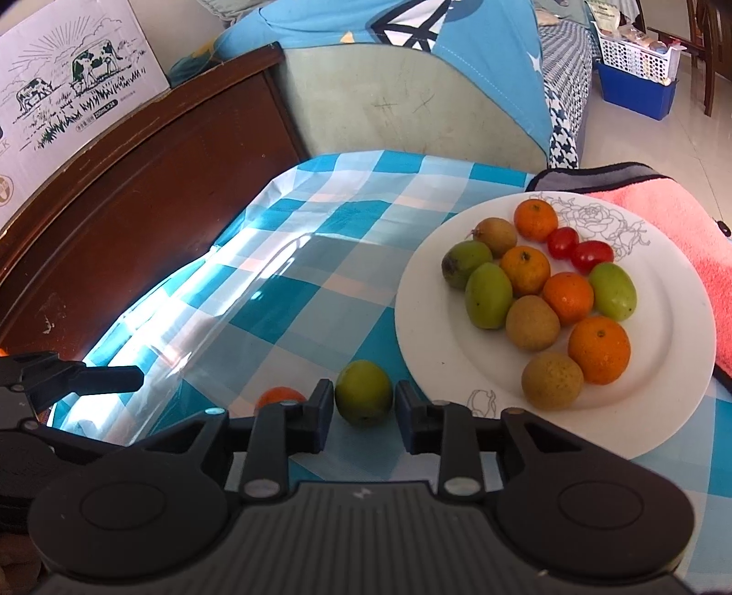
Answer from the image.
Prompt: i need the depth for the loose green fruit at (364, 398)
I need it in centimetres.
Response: approximately 13.4 centimetres

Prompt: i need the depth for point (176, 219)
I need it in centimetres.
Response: approximately 31.7 centimetres

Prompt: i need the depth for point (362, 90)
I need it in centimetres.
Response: approximately 32.5 centimetres

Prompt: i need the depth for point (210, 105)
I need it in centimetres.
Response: approximately 29.7 centimetres

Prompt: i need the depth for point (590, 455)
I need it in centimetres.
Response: approximately 5.8 centimetres

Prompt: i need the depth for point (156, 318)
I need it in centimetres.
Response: approximately 30.1 centimetres

